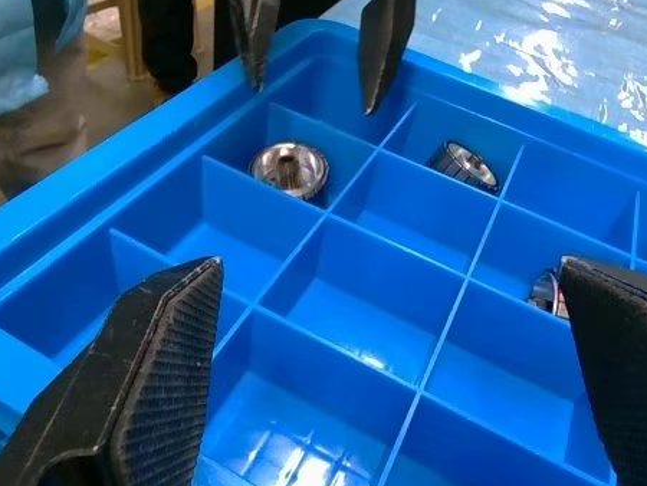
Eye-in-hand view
How far off is pixel 239,184 from whoever took this picture in m?
0.206 meters.
how far between pixel 104,248 and pixel 488,308
Answer in m.
0.125 meters.
the depth at pixel 148,190 in m?
0.187 meters.
